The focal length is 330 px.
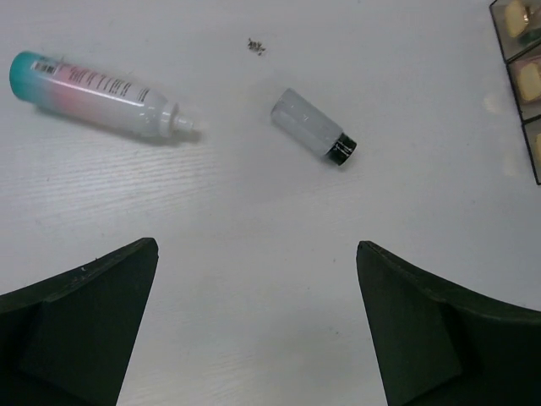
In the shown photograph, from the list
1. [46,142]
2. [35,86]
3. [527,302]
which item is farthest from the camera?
[527,302]

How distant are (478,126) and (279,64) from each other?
9.76 inches

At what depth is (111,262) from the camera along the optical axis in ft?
0.363

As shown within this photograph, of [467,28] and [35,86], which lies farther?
[467,28]

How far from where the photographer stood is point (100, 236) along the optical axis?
12.22 inches

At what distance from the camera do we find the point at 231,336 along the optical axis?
31.9 cm

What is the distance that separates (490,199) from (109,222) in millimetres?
418

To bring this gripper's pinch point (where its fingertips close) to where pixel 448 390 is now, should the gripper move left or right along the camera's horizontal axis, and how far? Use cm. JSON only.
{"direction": "right", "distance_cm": 4.7}

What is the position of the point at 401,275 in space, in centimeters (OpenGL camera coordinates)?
(4.1, -2.0, -10.0)

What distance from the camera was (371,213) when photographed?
0.356 meters

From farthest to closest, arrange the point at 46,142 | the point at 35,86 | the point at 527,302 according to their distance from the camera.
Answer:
the point at 527,302 > the point at 46,142 > the point at 35,86

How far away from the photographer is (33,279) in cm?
29.7

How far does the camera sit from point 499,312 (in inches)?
2.73

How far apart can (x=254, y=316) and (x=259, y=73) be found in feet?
0.832

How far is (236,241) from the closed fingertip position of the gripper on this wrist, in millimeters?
183

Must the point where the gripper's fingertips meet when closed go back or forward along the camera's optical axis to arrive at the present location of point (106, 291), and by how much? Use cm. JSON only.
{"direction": "back", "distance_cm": 4.5}

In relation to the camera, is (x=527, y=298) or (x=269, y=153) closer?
(x=269, y=153)

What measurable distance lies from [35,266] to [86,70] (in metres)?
0.182

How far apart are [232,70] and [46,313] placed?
12.71 inches

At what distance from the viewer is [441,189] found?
1.224 feet

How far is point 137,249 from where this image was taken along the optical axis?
5.09 inches

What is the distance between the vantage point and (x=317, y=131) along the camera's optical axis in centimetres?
32.7

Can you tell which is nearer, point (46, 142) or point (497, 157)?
point (46, 142)

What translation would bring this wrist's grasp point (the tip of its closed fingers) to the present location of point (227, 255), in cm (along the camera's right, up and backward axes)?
(-3.3, -2.9, -17.8)

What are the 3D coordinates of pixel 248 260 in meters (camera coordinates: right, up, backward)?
(-0.018, -0.052, -0.330)

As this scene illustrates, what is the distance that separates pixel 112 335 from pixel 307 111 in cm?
27.3

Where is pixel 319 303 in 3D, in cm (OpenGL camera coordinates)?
(5.4, -9.7, -33.6)
